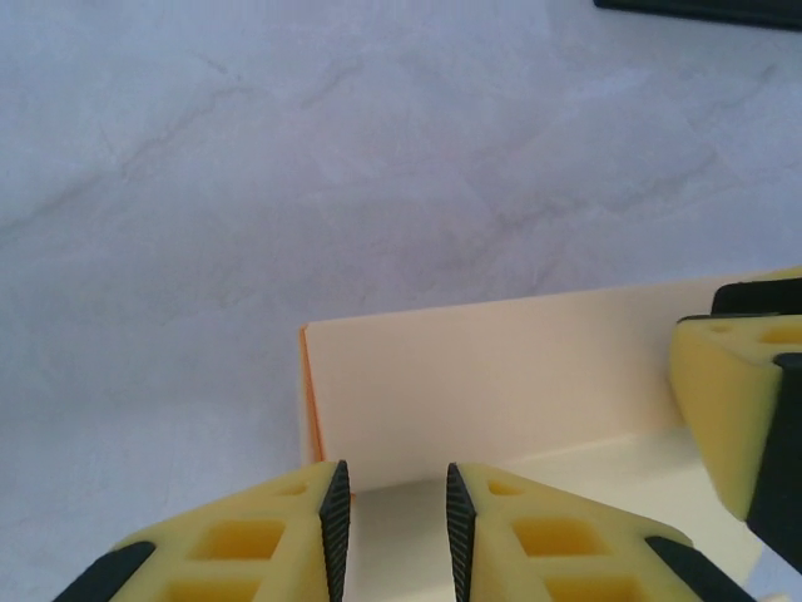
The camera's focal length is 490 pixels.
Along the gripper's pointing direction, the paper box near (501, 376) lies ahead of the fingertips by 3 centimeters.
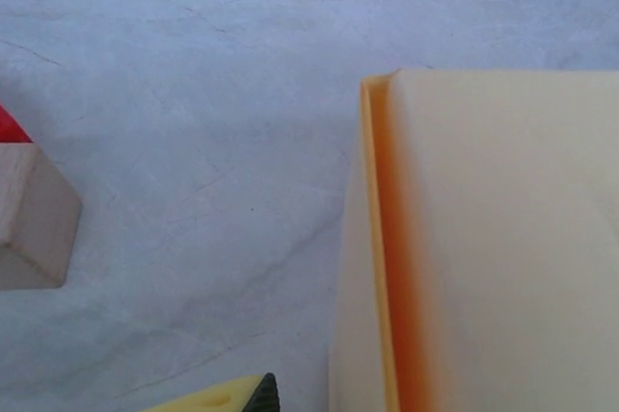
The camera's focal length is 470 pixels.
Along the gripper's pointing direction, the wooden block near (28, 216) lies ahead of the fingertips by 4 centimeters.
